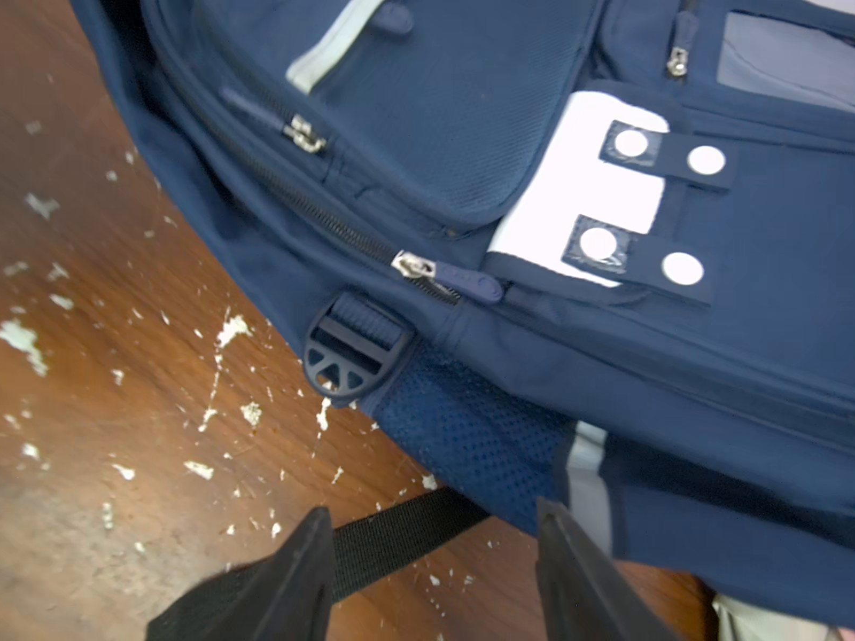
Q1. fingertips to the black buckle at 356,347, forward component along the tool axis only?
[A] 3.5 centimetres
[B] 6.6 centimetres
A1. B

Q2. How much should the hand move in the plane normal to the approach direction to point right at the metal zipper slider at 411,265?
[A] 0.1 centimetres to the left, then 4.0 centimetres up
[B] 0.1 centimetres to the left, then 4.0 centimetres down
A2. A

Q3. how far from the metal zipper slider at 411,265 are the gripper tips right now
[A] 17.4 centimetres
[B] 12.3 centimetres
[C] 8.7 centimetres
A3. C

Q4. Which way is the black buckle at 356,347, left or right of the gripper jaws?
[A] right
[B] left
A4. B

